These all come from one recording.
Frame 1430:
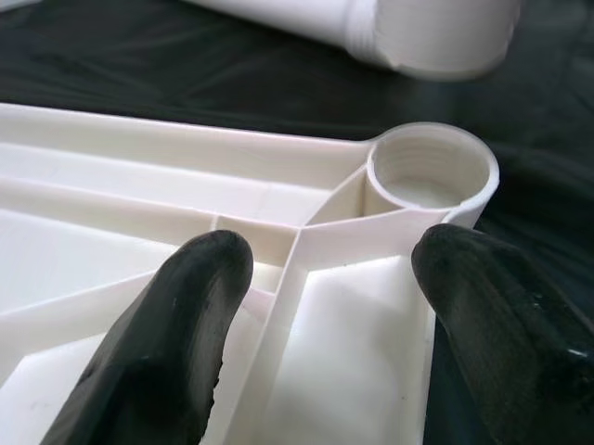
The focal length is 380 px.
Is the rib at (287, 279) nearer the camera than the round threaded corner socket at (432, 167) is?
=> Yes
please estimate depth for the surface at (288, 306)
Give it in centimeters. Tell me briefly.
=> About 14.0cm.
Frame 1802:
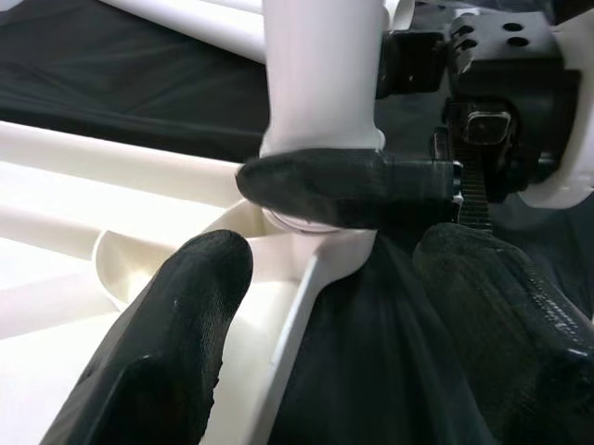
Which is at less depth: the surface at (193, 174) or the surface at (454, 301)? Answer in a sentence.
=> The surface at (454, 301) is nearer the lens.
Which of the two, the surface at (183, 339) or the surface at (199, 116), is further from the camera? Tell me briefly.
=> The surface at (199, 116).
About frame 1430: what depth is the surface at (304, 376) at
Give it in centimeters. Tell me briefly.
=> 12.7cm.
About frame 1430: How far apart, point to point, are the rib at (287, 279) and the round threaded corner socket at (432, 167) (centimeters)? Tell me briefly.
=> Just about 8.3cm.
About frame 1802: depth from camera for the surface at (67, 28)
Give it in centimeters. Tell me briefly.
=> Somewhere near 37.7cm.
